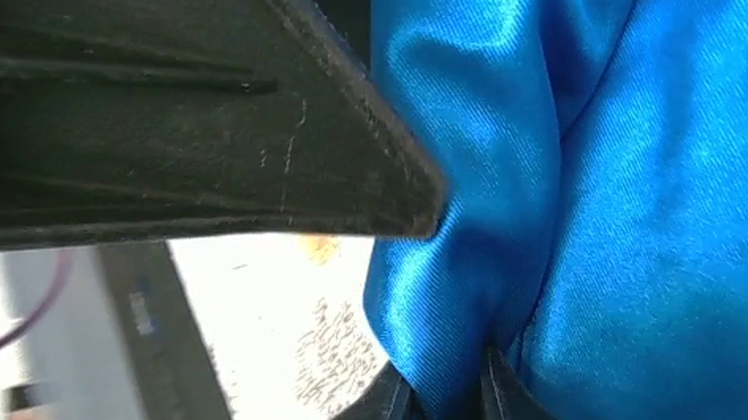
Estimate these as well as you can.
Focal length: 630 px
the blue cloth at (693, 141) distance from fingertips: 0.074 m
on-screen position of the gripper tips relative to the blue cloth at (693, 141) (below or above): below
